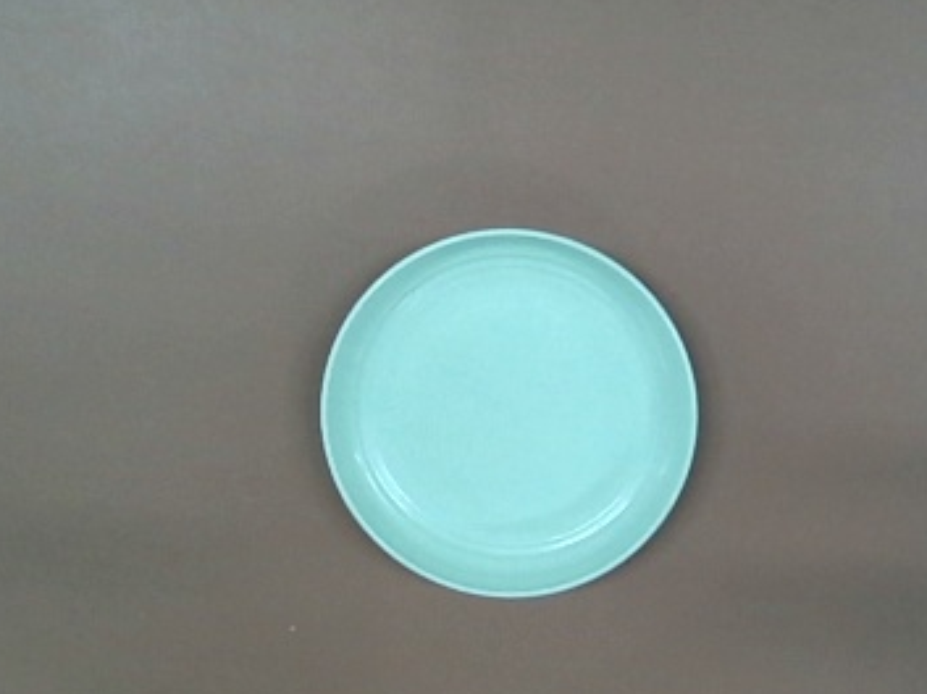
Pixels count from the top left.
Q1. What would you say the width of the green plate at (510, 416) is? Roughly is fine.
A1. It's about 20 cm across.

